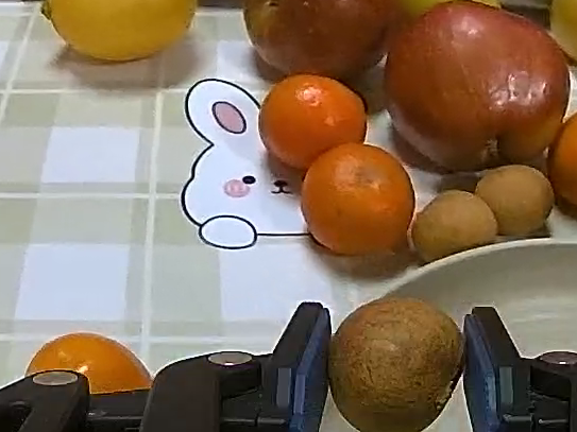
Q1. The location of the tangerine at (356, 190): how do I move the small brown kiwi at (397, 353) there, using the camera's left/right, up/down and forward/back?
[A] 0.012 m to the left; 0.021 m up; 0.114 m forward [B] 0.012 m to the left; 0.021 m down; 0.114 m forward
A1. A

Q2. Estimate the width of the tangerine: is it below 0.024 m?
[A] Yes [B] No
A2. B

